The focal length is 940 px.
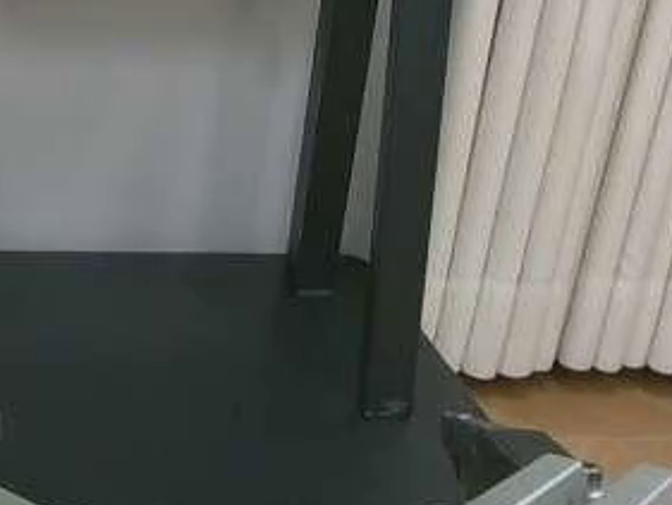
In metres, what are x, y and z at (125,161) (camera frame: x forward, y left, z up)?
(0.935, 0.215, 0.093)

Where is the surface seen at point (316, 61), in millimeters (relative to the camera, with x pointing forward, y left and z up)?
(842, 18, 172)

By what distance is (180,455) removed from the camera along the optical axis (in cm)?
66.1

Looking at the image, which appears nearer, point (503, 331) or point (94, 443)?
point (94, 443)

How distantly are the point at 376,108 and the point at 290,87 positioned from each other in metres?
0.093

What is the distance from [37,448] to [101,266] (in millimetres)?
292

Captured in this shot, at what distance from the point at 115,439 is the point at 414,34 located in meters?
0.360

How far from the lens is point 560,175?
890 millimetres

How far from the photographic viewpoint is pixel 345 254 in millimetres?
1004

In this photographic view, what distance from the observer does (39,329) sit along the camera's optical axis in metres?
0.776

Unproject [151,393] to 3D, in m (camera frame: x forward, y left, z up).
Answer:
(0.722, 0.144, -0.110)

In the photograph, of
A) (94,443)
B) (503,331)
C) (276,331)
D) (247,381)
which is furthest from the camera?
(503,331)

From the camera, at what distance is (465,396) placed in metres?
0.795

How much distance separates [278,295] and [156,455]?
0.916 ft

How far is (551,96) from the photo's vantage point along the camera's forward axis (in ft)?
2.800

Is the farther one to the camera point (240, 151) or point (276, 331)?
point (240, 151)

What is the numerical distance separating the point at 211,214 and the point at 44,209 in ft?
0.578

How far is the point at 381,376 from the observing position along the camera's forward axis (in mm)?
738

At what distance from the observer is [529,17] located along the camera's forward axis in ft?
2.690

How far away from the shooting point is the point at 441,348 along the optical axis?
935mm

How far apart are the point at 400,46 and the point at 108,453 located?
1.162 feet

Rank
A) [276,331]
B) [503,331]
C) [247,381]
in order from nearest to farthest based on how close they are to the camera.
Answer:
[247,381] → [276,331] → [503,331]
